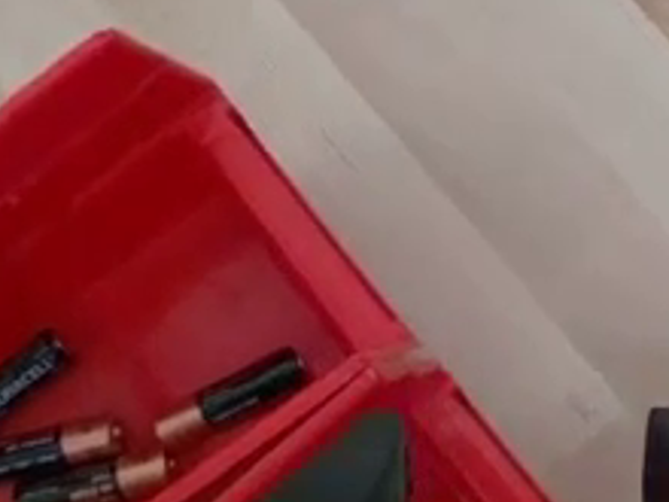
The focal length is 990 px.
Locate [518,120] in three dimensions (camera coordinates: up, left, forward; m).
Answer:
(0.044, -0.063, 0.331)

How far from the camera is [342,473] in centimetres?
8.4

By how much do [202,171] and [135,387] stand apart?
2.89 inches

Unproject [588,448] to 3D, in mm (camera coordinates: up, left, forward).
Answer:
(-63, -81, 306)

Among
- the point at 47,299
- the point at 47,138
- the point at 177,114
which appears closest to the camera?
the point at 47,138

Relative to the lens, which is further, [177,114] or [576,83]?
[576,83]

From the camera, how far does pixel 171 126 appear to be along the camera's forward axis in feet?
0.946

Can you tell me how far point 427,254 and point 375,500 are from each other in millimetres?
250

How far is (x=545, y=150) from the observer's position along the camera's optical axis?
1.076 feet

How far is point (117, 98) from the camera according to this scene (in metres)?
0.263

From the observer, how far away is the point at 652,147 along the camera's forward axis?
32.3cm

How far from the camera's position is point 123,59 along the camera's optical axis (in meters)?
0.251

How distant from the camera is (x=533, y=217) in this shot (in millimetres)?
324

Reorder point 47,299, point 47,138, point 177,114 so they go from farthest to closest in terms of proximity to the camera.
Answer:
point 47,299 → point 177,114 → point 47,138

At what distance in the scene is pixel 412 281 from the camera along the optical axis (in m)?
0.324

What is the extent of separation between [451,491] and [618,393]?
6.2 centimetres

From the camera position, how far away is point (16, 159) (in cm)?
25.5

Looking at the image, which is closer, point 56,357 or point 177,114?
point 177,114

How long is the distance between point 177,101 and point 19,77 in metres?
0.102

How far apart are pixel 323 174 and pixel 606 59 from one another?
0.104 metres

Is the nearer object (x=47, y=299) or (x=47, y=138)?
(x=47, y=138)

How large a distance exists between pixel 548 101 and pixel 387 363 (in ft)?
0.455

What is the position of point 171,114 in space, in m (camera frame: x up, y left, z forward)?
(0.038, 0.044, 0.285)
